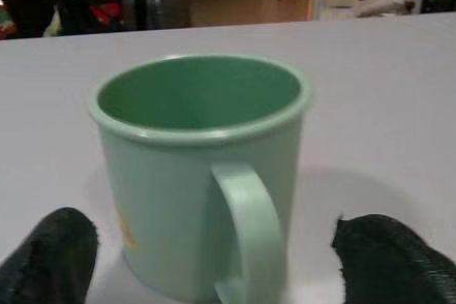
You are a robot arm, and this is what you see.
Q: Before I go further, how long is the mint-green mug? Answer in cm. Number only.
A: 11.3
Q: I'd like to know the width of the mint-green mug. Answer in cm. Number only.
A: 7.4
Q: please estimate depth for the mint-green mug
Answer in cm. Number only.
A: 15.8
